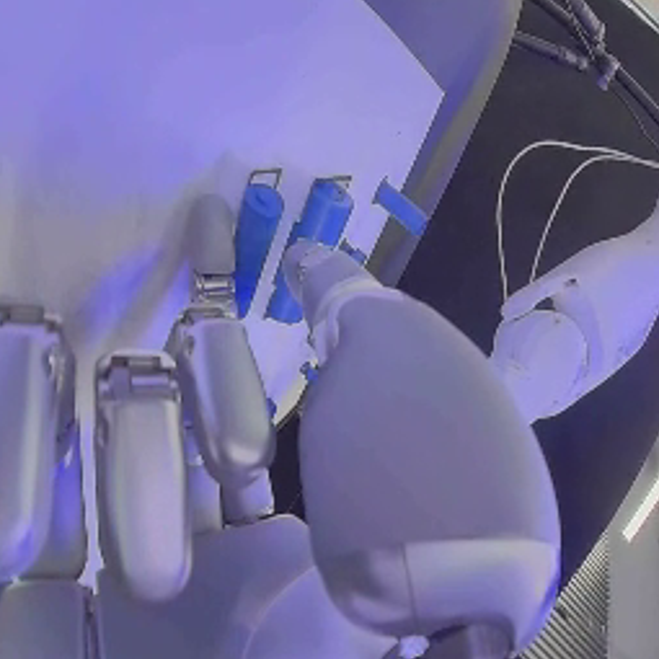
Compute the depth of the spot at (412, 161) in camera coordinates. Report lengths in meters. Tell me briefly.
The distance between the lens and the spot at (412, 161) is 0.326m.
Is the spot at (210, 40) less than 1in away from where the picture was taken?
Nope.
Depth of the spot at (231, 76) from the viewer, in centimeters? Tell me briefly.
In this image, the depth of the spot at (231, 76) is roughly 9.7cm.
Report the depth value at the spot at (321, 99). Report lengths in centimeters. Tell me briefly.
The z-distance from the camera to the spot at (321, 99) is 14.5cm.
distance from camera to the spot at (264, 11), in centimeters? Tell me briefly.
In camera coordinates, the spot at (264, 11) has a depth of 9.4cm.
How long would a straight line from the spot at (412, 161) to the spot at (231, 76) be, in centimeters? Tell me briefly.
distance from the spot at (412, 161) to the spot at (231, 76) is roughly 26.3cm
